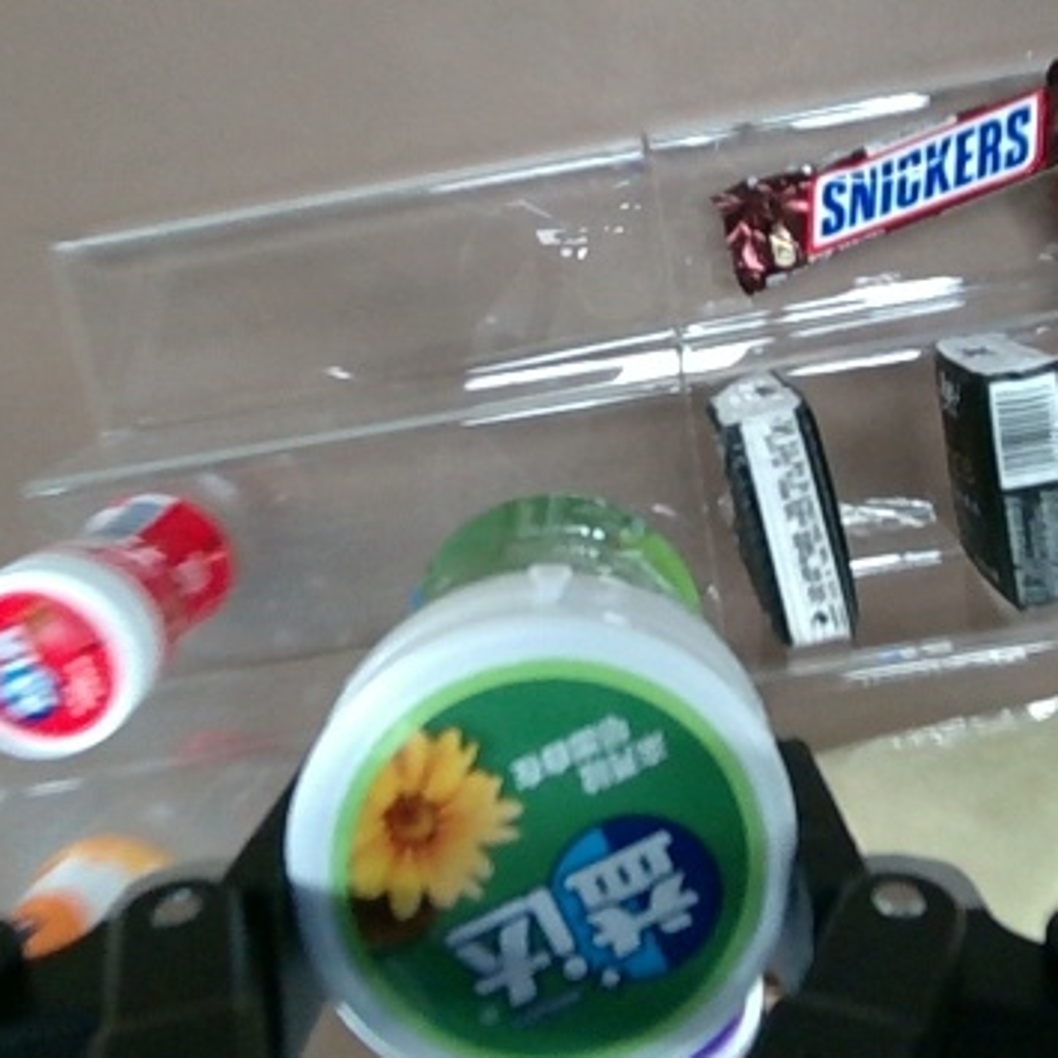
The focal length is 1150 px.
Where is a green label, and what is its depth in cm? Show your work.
Pixel: (549, 847)
Edge pixels: (345, 911), (759, 819)
Size in the image = sqrt((759 - 345)^2 + (911 - 819)^2) = 424 px
Physical size: about 4.4 cm
Distance from the camera = focal length * physical size / size in the image = 1150 * 4.4 / 424 = 11.9 cm
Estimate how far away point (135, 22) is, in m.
0.45
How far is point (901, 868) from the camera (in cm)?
10.8
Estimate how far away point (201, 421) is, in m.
0.47
